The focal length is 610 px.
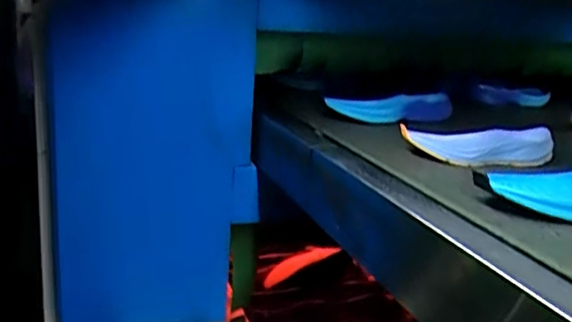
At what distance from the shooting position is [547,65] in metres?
1.376

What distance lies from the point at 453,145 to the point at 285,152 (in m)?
0.235

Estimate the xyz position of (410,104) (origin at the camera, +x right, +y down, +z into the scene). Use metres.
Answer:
(0.221, -0.099, 1.076)

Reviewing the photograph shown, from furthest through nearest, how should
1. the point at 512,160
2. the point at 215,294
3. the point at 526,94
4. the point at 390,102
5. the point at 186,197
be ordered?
the point at 526,94 > the point at 215,294 > the point at 390,102 > the point at 186,197 > the point at 512,160

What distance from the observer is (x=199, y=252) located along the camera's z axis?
109.9 centimetres

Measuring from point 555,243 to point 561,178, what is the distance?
15.0cm

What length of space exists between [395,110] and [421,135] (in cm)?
21.2

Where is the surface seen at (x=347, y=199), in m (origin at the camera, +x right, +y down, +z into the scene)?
(0.073, 0.046, 0.717)

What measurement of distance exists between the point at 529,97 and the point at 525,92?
0.018 metres

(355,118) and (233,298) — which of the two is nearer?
(355,118)

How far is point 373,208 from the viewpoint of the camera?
27.28 inches

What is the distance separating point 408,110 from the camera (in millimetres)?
1064

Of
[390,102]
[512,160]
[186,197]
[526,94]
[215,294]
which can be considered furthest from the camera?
[526,94]

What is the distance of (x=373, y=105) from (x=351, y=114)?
67 millimetres

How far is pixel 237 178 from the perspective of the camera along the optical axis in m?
1.010

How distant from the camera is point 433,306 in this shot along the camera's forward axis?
0.864 metres

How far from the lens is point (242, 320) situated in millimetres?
1228

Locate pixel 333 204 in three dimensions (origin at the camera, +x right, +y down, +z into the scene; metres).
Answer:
(0.058, 0.053, 0.744)

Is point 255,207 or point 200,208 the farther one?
point 255,207

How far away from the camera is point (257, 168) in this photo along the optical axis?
1.082 meters

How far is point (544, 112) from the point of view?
4.665ft

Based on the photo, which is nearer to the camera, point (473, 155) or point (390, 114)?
point (473, 155)

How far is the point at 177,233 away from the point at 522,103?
0.850 meters
